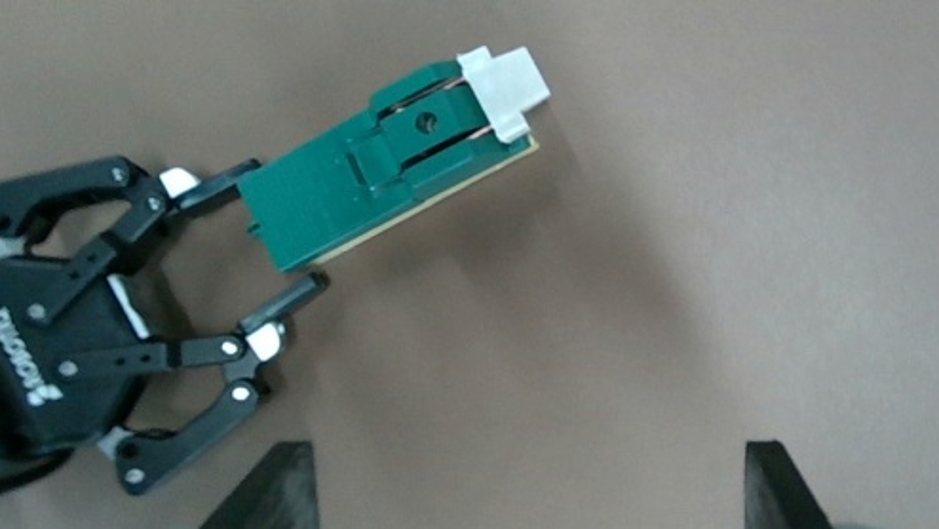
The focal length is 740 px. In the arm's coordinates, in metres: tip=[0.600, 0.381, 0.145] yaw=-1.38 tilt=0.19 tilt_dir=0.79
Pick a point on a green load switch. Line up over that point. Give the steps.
Green load switch: pixel (440, 130)
Where the gripper would land: (590, 353)
Error right in the image ≈ -0.052 m
Error up in the image ≈ 0.093 m
Image right, in the arm's axes = (cos(yaw), sin(yaw)) = (cos(-1.38), sin(-1.38)) = (0.190, -0.982)
Image up, in the arm's axes = (-sin(yaw), cos(yaw)) = (0.982, 0.190)
Move = error right · image right + error up · image up = -0.052 · (0.190, -0.982) + 0.093 · (0.982, 0.190) = (0.081, 0.069) m
Goal = tip + move = (0.600, 0.381) + (0.081, 0.069) = (0.681, 0.450) m
Distance to move = √(0.081² + 0.069²) = 0.106 m
Lined up before the move (within 0.02 m)? 0.106 ≥ 0.02, so no
